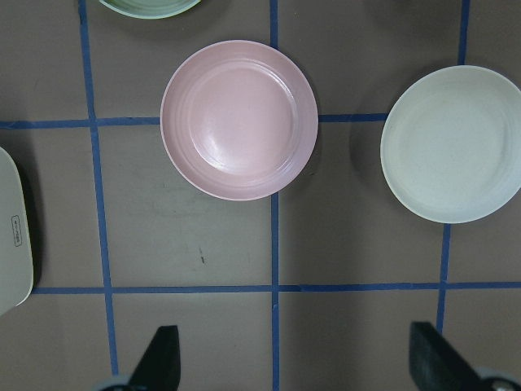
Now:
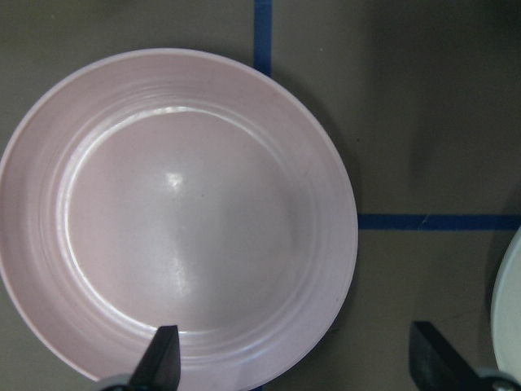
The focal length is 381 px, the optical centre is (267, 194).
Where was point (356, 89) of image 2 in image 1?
[315, 50]
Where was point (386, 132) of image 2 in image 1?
[330, 71]
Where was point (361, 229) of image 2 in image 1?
[321, 120]
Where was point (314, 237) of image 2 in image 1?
[296, 125]
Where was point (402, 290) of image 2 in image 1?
[343, 156]
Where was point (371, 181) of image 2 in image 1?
[324, 97]
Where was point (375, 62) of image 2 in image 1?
[323, 37]
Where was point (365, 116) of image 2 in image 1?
[319, 63]
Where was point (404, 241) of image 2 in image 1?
[343, 129]
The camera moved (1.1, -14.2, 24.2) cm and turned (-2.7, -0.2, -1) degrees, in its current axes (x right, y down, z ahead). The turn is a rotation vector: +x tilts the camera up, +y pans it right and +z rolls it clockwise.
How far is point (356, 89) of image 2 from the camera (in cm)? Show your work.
In image 1: (315, 50)
Lens distortion: small
Without the rotation = (315, 50) rotated by (2.7, 0.2, 1) degrees = (320, 30)
Shift in y = 30 - 89 = -59 px
Pixels from centre = 30 - 194 = -164 px
Depth = (focal length * move down - pixels from centre * move ahead) / shift = (381 * (-14.2) - (-164) * 24.2) / (-59) = (-5410.2 - (-3968.8)) / (-59) = -1441.4 / (-59) = 24.4 cm
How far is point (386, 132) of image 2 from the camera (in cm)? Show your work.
In image 1: (330, 71)
Lens distortion: small
Without the rotation = (330, 71) rotated by (2.7, 0.2, 1) degrees = (335, 52)
Shift in y = 52 - 132 = -80 px
Pixels from centre = 52 - 194 = -142 px
Depth = (focal length * move down - pixels from centre * move ahead) / shift = (381 * (-14.2) - (-142) * 24.2) / (-80) = (-5410.2 - (-3436.4)) / (-80) = -1973.8 / (-80) = 24.7 cm
